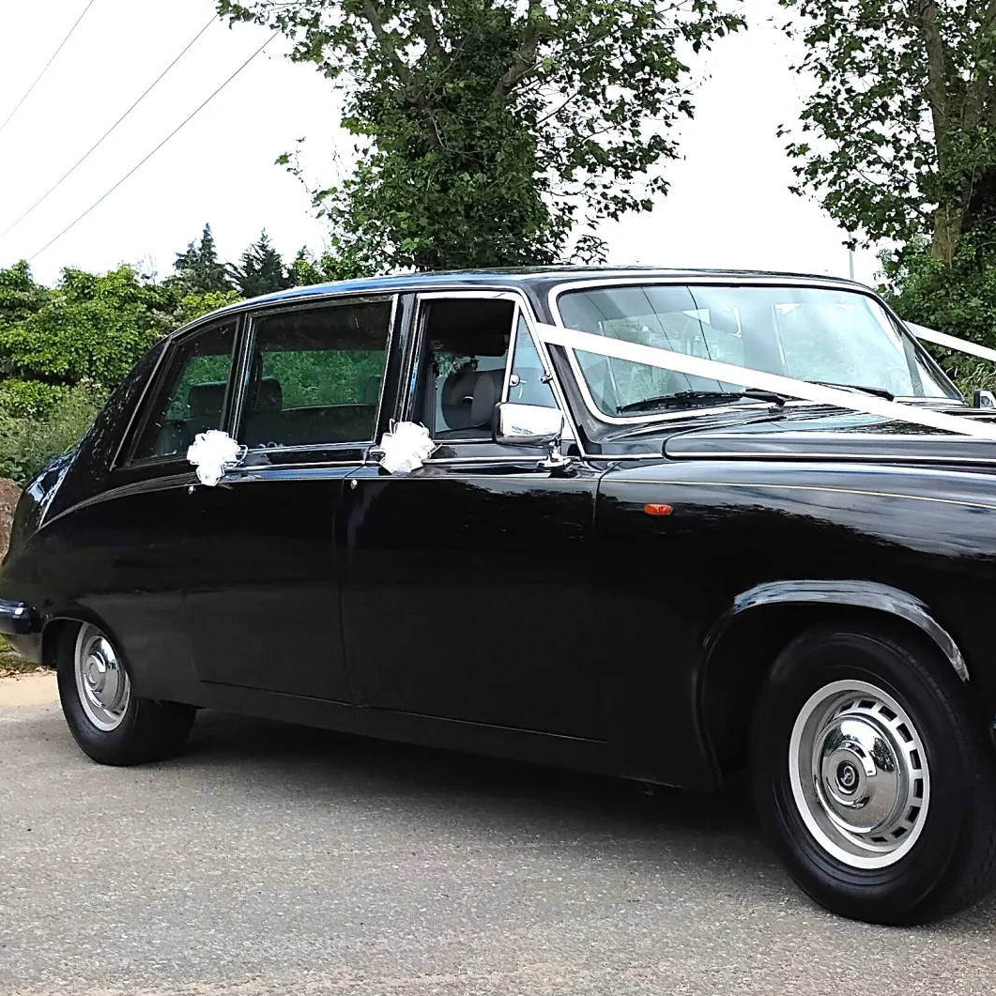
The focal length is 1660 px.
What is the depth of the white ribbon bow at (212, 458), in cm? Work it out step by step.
Edge pixels: (236, 440), (197, 480)
True span ≈ 20.8 cm
Span in pixels = √((236 − 197)² + (480 − 440)²) = 56 px
Depth = focal length × true span ÷ span in pixels = 1660 × 20.8 ÷ 56 = 616.6 cm
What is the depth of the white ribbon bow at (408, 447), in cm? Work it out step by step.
Edge pixels: (379, 445), (437, 445)
True span ≈ 18.8 cm
Span in pixels = 437 − 379 = 58 px
Depth = focal length × true span ÷ span in pixels = 1660 × 18.8 ÷ 58 = 538.1 cm
